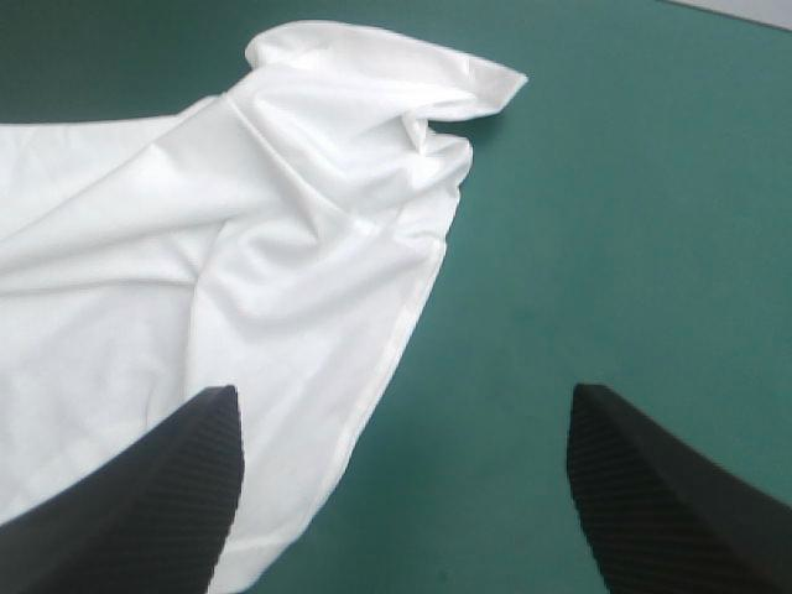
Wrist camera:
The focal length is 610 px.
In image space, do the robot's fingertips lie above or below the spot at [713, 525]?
above
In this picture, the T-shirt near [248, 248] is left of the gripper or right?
left
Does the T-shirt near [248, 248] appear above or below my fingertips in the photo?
above
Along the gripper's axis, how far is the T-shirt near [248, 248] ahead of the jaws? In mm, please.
about 217 mm
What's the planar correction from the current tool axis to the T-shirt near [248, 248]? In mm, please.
83 mm left, then 36 mm down
